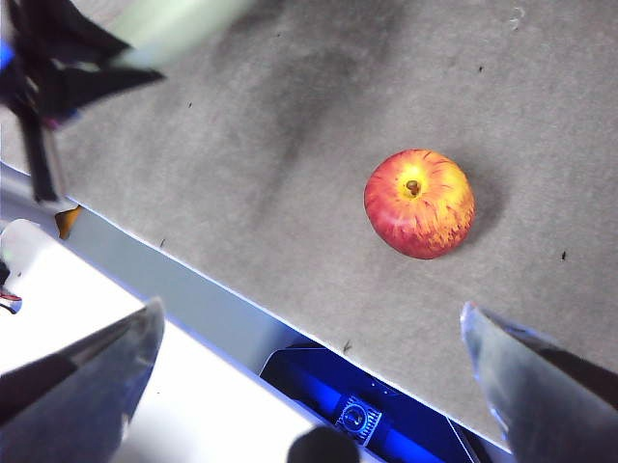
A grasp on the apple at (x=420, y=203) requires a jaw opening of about 7 centimetres.
